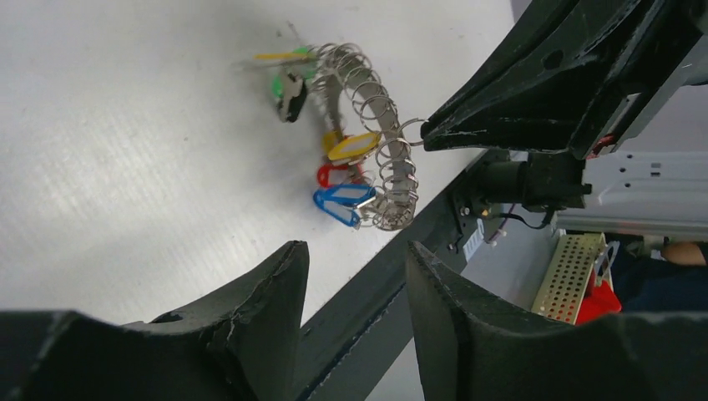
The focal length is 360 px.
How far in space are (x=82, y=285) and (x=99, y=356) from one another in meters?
0.229

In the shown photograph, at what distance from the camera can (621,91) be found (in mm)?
159

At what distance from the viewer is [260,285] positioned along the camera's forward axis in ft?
0.310

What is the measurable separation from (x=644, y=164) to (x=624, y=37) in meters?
0.348

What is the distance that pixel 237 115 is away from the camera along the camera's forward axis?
29.0 cm

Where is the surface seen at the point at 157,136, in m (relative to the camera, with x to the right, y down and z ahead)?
(-0.138, -0.046, 0.247)

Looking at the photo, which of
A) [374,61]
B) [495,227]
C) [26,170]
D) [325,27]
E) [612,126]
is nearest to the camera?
[612,126]

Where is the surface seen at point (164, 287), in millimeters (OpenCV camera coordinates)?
(-134, 58, 248)

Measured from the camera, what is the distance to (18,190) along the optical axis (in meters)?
0.197

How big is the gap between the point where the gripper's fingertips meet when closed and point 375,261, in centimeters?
25.4

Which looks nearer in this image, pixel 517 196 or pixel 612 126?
pixel 612 126

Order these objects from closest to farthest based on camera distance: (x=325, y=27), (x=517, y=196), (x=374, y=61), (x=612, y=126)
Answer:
(x=612, y=126) → (x=325, y=27) → (x=374, y=61) → (x=517, y=196)

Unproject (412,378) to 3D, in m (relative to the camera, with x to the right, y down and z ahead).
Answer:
(0.065, 0.214, 0.443)

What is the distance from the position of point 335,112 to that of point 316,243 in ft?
0.415

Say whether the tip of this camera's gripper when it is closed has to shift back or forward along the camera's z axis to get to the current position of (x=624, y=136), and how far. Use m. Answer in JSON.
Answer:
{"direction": "forward", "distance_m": 0.034}

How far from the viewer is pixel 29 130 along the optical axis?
200 millimetres

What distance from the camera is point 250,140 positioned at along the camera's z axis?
0.297 metres

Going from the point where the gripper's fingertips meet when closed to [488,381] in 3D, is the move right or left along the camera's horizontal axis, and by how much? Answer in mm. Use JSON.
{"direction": "right", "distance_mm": 22}

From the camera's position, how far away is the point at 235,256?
0.286 meters

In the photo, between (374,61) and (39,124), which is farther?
(374,61)

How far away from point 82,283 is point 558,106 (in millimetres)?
285

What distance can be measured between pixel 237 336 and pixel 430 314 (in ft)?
0.171

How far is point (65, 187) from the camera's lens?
0.211 metres

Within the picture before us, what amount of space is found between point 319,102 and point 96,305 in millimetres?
239

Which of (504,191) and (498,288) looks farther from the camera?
(498,288)

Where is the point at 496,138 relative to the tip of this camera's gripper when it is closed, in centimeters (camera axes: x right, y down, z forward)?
(8.0, -5.6, 5.6)

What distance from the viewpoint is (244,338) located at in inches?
2.79
